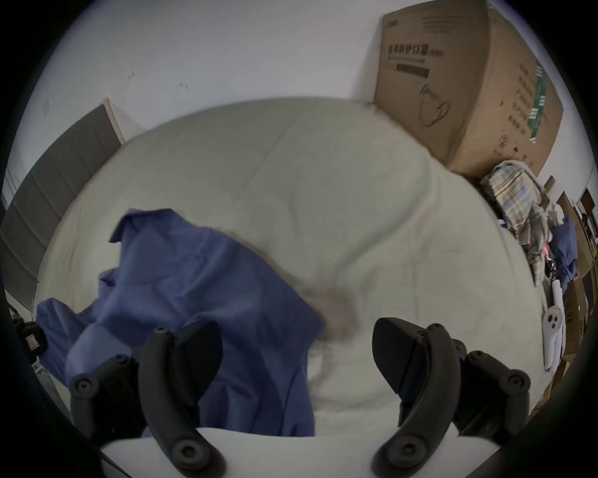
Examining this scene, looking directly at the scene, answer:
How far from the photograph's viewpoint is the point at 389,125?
0.424 meters

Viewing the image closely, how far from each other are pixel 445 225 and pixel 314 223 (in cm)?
19.0

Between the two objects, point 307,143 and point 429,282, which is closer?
point 429,282

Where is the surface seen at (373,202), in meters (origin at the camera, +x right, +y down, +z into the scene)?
(0.096, -0.048, 0.213)

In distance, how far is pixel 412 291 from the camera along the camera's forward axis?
5.73 inches

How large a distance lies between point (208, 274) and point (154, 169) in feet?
1.088

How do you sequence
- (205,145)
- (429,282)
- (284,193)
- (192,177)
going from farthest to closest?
1. (205,145)
2. (192,177)
3. (284,193)
4. (429,282)

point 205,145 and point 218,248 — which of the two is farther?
point 205,145

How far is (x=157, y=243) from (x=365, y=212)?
0.966ft

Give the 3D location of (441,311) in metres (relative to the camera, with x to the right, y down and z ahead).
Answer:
(0.143, 0.073, 0.130)

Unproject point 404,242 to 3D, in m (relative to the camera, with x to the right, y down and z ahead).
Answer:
(0.118, 0.003, 0.178)

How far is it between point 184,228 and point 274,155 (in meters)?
0.190

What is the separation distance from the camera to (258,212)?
0.673ft

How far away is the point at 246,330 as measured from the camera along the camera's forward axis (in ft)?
0.506

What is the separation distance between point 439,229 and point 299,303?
204 millimetres

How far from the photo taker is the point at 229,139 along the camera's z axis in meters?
0.342

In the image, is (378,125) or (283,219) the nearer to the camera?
(283,219)

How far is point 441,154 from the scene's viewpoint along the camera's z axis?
0.305 m

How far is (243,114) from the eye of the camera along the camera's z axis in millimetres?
470

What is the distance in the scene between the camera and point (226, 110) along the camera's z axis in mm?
543

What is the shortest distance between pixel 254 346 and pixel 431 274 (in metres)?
0.198

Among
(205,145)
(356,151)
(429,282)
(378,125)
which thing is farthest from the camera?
(378,125)

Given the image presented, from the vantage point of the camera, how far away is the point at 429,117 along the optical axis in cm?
31.1
